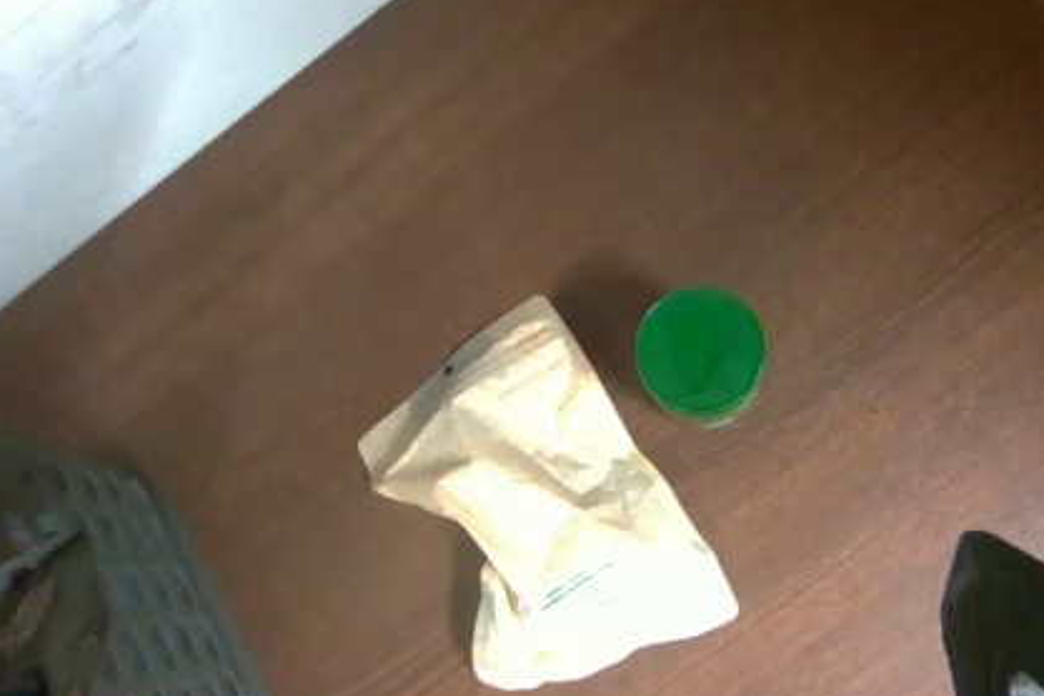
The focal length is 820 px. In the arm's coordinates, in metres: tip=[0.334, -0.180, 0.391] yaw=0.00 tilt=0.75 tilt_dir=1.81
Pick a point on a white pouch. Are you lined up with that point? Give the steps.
White pouch: pixel (501, 451)
Going straight down, the gripper lands at: (684, 538)
Offset right in the picture: about -0.101 m
Offset up in the picture: about 0.048 m
Picture right, in the arm's axes = (cos(yaw), sin(yaw)) = (cos(0.00), sin(0.00)) = (1.000, 0.000)
Picture up, in the arm's axes = (-sin(yaw), cos(yaw)) = (0.000, 1.000)
Move = offset right * picture right + offset up * picture up = -0.101 * (1.000, 0.000) + 0.048 * (0.000, 1.000) = (-0.101, 0.048) m
Target = tip + move = (0.334, -0.180) + (-0.101, 0.048) = (0.233, -0.132) m
Length of the move = sqrt((-0.101)^2 + 0.048^2) = 0.112 m
Lined up (within 0.02 m)? 0.112 >= 0.02, so no
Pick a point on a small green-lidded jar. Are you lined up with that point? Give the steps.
Small green-lidded jar: pixel (702, 341)
Going straight down, the gripper lands at: (684, 538)
Offset right in the picture: about 0.016 m
Offset up in the picture: about 0.097 m
Picture right, in the arm's axes = (cos(yaw), sin(yaw)) = (cos(0.00), sin(0.00)) = (1.000, 0.000)
Picture up, in the arm's axes = (-sin(yaw), cos(yaw)) = (0.000, 1.000)
Move = offset right * picture right + offset up * picture up = 0.016 * (1.000, 0.000) + 0.097 * (0.000, 1.000) = (0.016, 0.097) m
Target = tip + move = (0.334, -0.180) + (0.016, 0.097) = (0.350, -0.083) m
Length of the move = sqrt(0.016^2 + 0.097^2) = 0.098 m
Lined up (within 0.02 m)? 0.098 >= 0.02, so no
